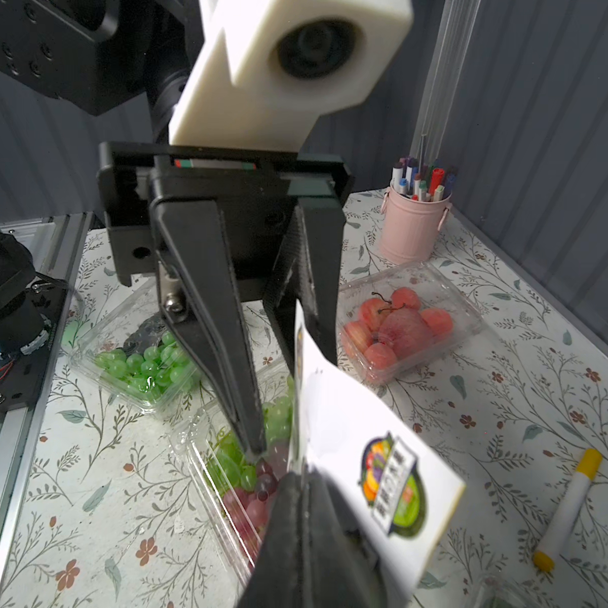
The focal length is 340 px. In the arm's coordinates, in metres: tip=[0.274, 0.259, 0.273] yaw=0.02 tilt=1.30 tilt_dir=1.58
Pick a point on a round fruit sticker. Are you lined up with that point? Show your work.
Round fruit sticker: at (410, 507)
Going straight down, the gripper lands: below the picture
Error right in the picture: about 0.020 m
Error up in the picture: about -0.011 m (measured in the arm's xy plane; from this camera angle, the point appears above the landing spot)
Picture right, in the arm's axes = (cos(yaw), sin(yaw)) = (cos(0.02), sin(0.02)) = (1.000, 0.020)
Picture up, in the arm's axes = (-sin(yaw), cos(yaw)) = (-0.020, 1.000)
Move = error right * picture right + error up * picture up = 0.020 * (1.000, 0.020) + (-0.011) * (-0.020, 1.000) = (0.020, -0.011) m
Goal = tip + move = (0.274, 0.259) + (0.020, -0.011) = (0.294, 0.248) m
Distance to move = sqrt(0.020^2 + (-0.011)^2) = 0.023 m
Lined up (within 0.02 m)? 0.023 >= 0.02, so no
